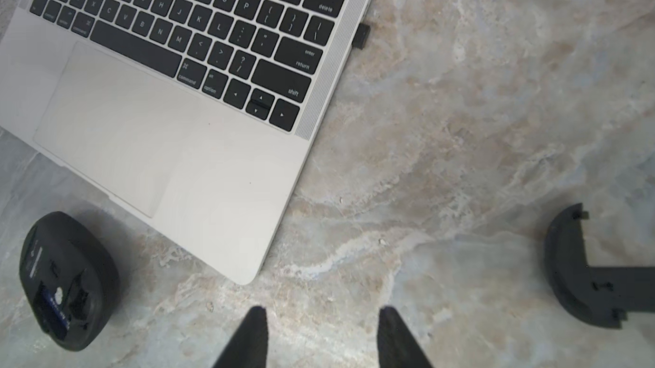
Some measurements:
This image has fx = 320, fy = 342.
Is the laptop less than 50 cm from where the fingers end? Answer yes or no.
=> yes
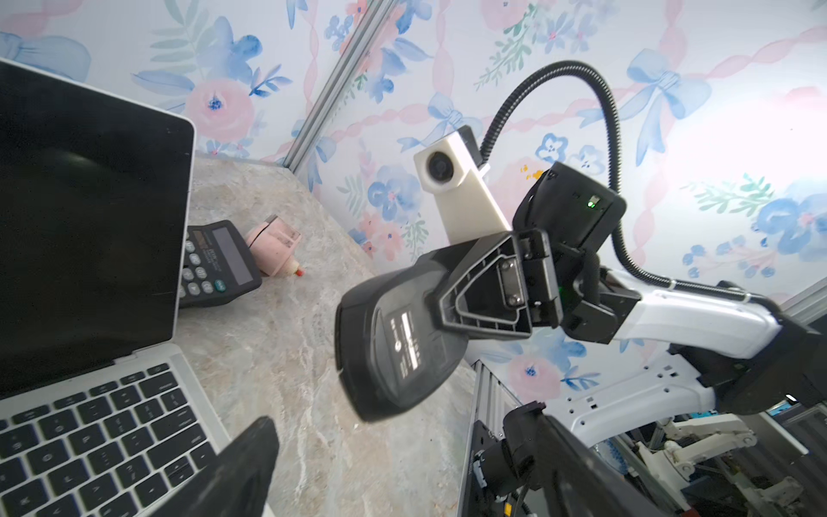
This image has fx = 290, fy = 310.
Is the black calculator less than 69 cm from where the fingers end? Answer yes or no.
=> yes
